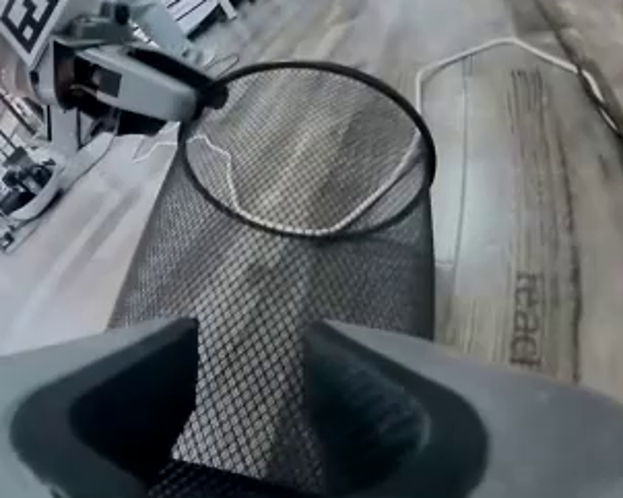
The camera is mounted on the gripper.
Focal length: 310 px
Is it the spot at 529,164 or the spot at 260,13 that's farther from the camera?
A. the spot at 260,13
B. the spot at 529,164
Answer: A
Is it the spot at 128,257 or the spot at 133,98 that's farther from the camera?
A. the spot at 128,257
B. the spot at 133,98
Answer: A
Is it the spot at 510,308 or the spot at 485,178 that's farther from the camera?
A. the spot at 510,308
B. the spot at 485,178
Answer: B
What's the as-the-crow-flies distance from the spot at 444,83 to the spot at 133,98?
A. 473 millimeters
B. 222 millimeters
Answer: A
